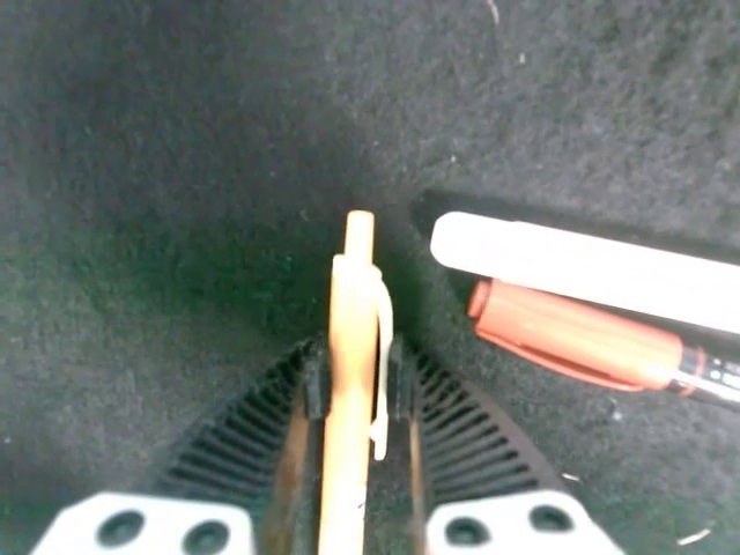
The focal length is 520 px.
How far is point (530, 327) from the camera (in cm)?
11.2
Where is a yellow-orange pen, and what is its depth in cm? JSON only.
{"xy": [350, 335], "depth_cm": 12.1}
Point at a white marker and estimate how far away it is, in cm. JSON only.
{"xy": [591, 265], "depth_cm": 10.9}
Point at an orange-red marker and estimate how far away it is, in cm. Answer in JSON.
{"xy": [574, 338], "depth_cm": 11.1}
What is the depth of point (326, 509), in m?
0.135
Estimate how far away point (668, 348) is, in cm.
11.0
